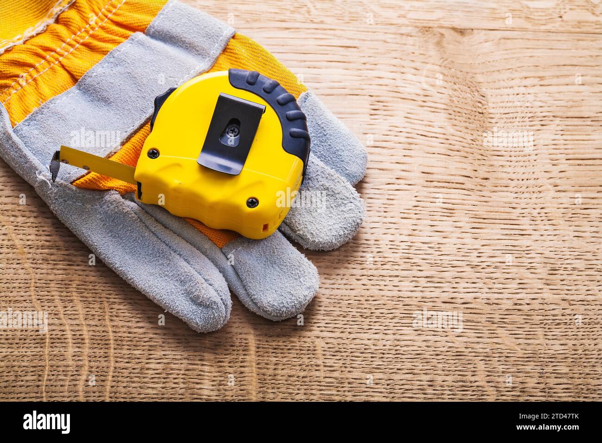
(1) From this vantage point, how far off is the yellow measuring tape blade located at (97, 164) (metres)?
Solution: 0.373 metres
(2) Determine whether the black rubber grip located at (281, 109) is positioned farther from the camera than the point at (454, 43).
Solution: No
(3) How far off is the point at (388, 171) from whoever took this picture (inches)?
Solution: 16.6 inches
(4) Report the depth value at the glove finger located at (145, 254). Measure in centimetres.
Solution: 38.7 centimetres
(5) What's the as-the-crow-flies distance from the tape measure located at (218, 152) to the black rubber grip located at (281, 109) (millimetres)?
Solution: 37 millimetres
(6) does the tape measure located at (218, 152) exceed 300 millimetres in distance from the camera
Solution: Yes
